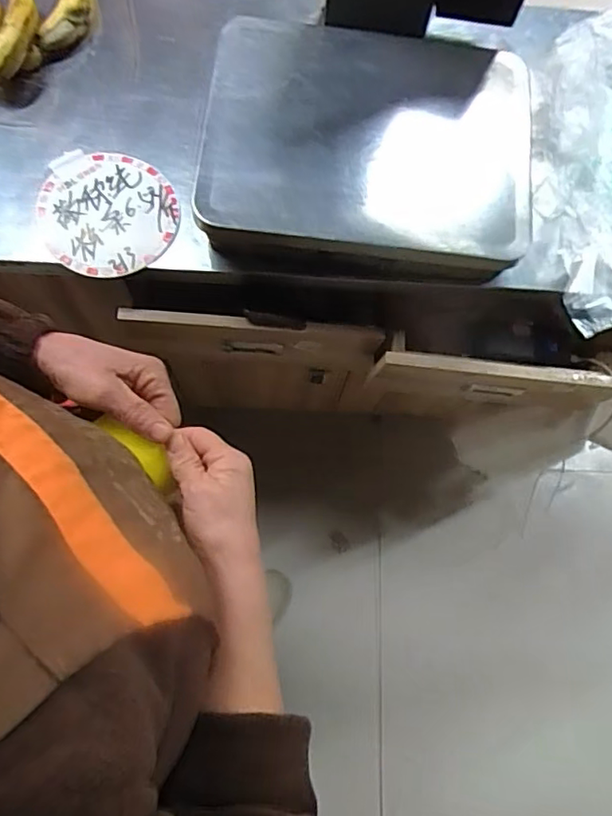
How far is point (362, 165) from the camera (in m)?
0.675
